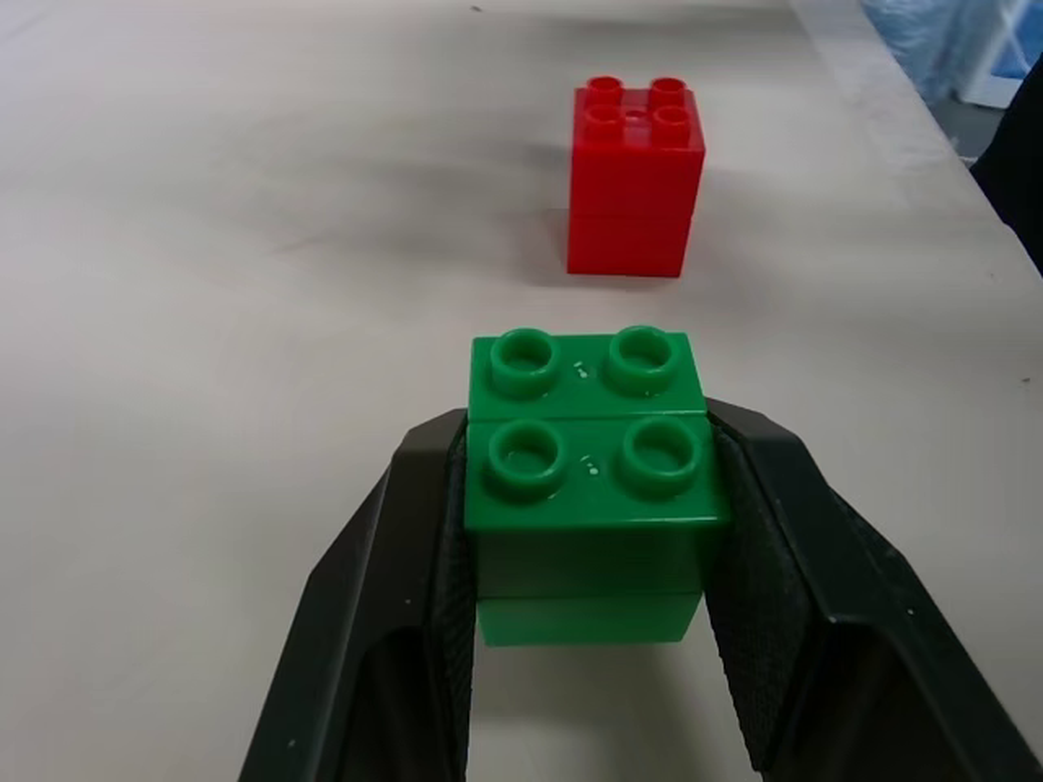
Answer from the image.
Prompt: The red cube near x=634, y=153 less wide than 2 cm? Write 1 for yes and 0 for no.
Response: 0

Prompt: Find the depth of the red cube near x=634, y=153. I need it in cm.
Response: 15.7 cm

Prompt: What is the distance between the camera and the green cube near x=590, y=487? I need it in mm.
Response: 77 mm

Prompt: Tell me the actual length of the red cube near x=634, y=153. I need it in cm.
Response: 5.1 cm

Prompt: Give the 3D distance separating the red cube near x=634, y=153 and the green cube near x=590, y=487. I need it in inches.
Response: 4.3 in

